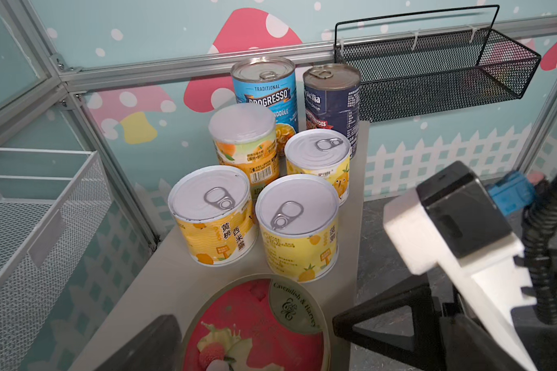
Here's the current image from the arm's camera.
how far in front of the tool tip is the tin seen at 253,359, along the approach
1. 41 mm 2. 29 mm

1

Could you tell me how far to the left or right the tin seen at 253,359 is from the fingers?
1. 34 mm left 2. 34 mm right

1

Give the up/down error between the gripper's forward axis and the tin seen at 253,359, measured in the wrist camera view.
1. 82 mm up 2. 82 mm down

2

